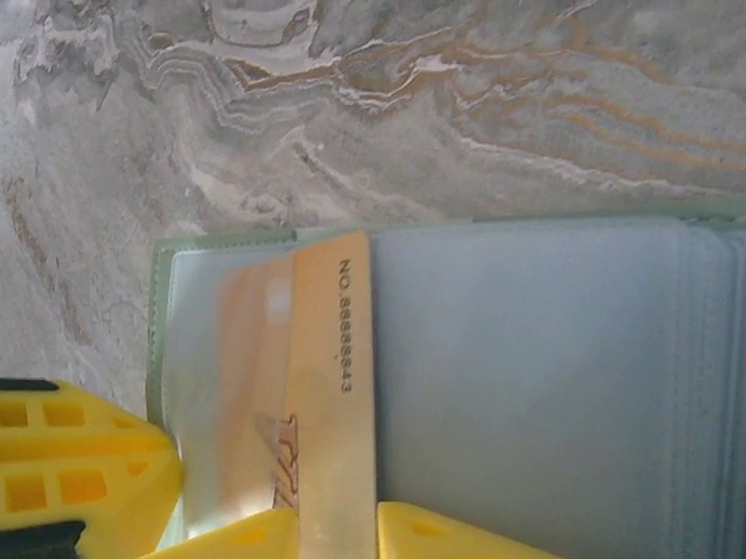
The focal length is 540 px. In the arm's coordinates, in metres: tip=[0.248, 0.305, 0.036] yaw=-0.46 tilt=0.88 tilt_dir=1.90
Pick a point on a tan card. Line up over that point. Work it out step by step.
Tan card: at (331, 410)
Where the gripper would land: (366, 522)
Gap right in the image ≈ -0.008 m
Gap up in the image ≈ 0.021 m
Image right, in the arm's axes = (cos(yaw), sin(yaw)) = (cos(-0.46), sin(-0.46)) = (0.896, -0.444)
Image up, in the arm's axes = (-sin(yaw), cos(yaw)) = (0.444, 0.896)
Move = gap right × image right + gap up × image up = -0.008 × (0.896, -0.444) + 0.021 × (0.444, 0.896) = (0.002, 0.022) m
New position = tip + move = (0.248, 0.305) + (0.002, 0.022) = (0.250, 0.327) m
Distance to move = √(0.002² + 0.022²) = 0.022 m
Lined up already (within 0.02 m)? 0.022 ≥ 0.02, so no
